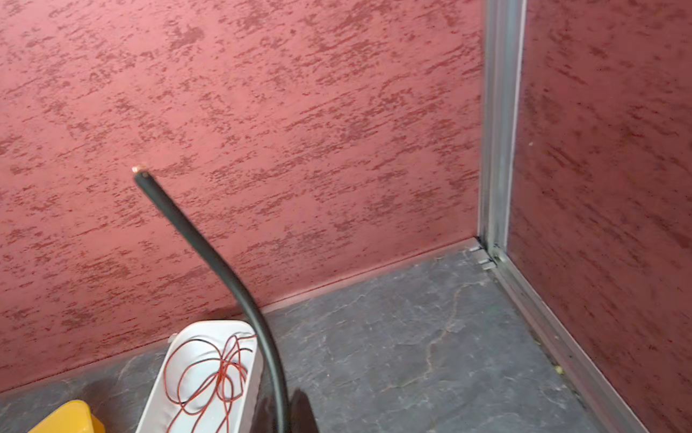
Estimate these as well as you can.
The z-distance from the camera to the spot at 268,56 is 43.0 cm.
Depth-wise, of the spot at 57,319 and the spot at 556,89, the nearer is the spot at 556,89.
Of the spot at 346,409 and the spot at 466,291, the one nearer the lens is the spot at 346,409.
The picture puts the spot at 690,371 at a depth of 42.8 cm.
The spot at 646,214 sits 41.1 cm from the camera.
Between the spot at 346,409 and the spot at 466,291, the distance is 25.8 cm.
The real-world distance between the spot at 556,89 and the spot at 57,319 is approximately 83.7 cm.
